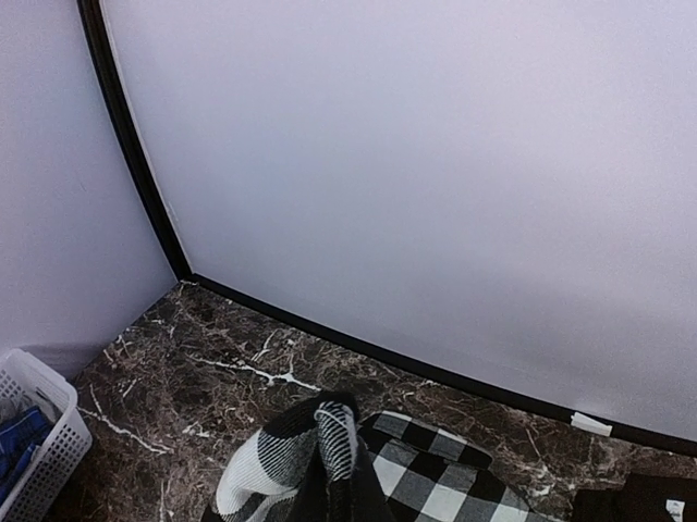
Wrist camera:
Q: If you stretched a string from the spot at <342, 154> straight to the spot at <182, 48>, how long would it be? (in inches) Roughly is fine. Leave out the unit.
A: 11
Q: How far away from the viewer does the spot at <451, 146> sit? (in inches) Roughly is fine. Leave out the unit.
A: 13
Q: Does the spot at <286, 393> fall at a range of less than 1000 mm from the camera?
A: yes
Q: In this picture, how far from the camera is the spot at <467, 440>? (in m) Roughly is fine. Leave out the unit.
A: 0.41
